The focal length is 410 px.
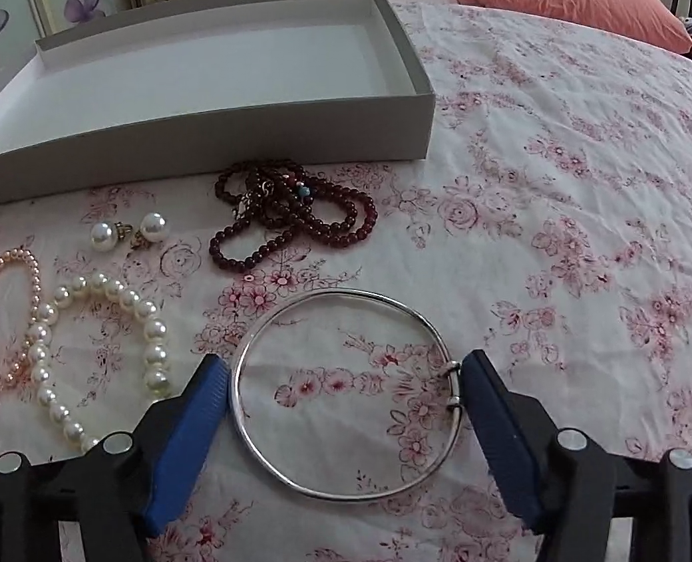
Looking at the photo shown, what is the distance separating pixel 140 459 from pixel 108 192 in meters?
0.153

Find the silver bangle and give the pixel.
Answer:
[346, 395]

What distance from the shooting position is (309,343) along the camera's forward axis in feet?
0.428

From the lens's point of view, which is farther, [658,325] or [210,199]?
[210,199]

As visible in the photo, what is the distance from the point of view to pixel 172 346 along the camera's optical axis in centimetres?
12.9

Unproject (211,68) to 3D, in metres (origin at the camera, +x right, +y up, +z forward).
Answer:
(-0.091, 0.142, 0.239)

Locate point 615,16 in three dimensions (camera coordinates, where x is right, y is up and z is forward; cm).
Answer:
(74.8, 71.2, 77.0)

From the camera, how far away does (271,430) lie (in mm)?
114

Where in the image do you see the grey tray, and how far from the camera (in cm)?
(187,136), 15.6 cm

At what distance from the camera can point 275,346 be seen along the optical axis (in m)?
0.130

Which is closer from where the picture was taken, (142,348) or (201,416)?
(201,416)

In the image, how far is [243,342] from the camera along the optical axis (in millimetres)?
131

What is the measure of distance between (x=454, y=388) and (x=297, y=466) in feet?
0.171

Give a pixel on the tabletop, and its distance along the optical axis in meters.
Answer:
(613, 235), 0.155 meters

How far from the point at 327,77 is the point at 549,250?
6.38 inches

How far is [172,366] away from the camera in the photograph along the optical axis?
0.411ft

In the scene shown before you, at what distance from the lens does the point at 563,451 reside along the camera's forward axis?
0.066 m

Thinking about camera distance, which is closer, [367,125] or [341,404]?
[341,404]

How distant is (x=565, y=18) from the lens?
0.800 m

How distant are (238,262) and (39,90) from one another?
291 millimetres
